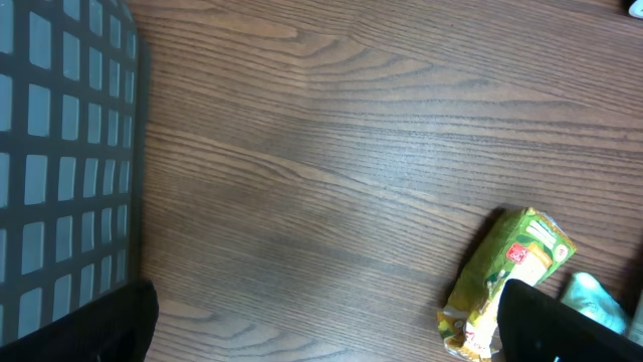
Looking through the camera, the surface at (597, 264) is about 0.31 metres away.
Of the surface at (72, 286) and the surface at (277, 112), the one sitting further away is the surface at (277, 112).
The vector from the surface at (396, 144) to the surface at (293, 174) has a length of 0.10 metres.
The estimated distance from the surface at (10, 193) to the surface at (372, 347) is 0.30 metres.
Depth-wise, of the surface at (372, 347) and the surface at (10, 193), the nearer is the surface at (10, 193).
